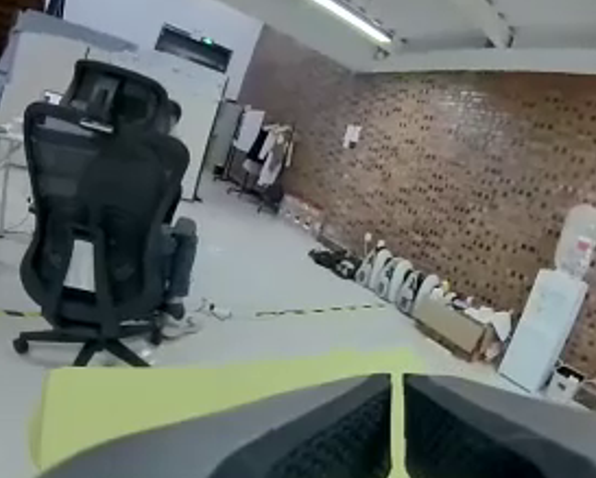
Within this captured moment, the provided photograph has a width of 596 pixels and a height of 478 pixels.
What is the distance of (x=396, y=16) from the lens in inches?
126.24

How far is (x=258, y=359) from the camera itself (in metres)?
1.741

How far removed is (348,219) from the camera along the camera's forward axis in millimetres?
4125

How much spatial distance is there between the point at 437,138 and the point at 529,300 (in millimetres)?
1922

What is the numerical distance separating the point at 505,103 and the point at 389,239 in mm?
1844

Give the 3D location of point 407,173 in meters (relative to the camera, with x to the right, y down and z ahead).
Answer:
(1.164, -0.718, 3.383)

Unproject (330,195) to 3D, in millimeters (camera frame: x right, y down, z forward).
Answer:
(437, -601, 4505)

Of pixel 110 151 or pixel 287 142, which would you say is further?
pixel 287 142

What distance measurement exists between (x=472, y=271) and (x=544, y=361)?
1.045 m

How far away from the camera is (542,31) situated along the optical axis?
6.998 feet

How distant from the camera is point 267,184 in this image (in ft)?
17.817

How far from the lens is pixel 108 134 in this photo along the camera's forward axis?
89.4 centimetres

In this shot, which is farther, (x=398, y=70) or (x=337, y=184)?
(x=337, y=184)

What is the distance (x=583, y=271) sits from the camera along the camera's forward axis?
162.9 centimetres

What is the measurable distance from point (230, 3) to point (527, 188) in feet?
12.073

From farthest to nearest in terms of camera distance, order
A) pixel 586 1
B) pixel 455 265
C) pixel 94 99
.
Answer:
pixel 455 265, pixel 586 1, pixel 94 99

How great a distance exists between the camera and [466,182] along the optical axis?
2.742 metres

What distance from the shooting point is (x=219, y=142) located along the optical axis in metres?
8.044

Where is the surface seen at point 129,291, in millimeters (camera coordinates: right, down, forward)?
(-579, 179, 1132)

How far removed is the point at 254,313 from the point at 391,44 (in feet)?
12.107

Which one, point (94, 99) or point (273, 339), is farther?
point (273, 339)

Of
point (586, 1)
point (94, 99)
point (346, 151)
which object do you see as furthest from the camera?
point (346, 151)

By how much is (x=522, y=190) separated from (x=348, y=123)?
2.718m
